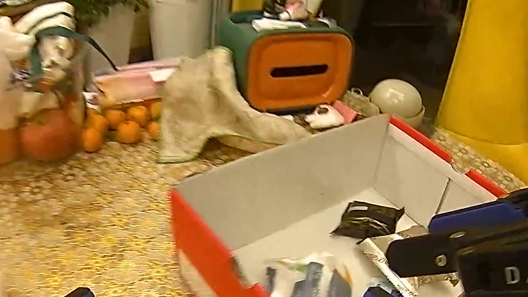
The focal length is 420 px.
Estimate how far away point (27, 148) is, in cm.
51.8
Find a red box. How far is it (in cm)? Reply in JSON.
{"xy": [276, 203], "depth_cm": 42.6}
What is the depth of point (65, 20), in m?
0.518
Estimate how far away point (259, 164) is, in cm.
38.2
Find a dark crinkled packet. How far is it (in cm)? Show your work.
Location: (362, 221)
Opposite edges: (365, 238), (371, 203)
Apparent size = √((371 - 365)² + (238 - 203)²) = 36 px
True size ≈ 3.9 cm
Depth = focal length × true size / apparent size = 420 × 3.9 / 36 = 45.5 cm
